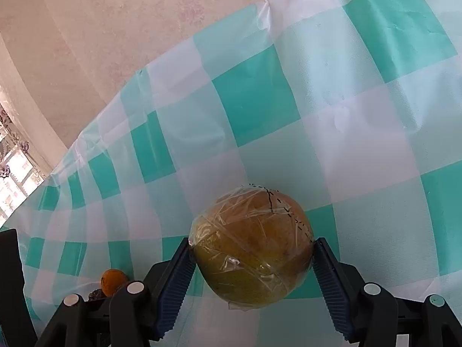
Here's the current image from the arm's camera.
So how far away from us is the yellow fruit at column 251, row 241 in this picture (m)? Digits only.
0.104

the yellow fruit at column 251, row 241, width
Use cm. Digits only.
6.0

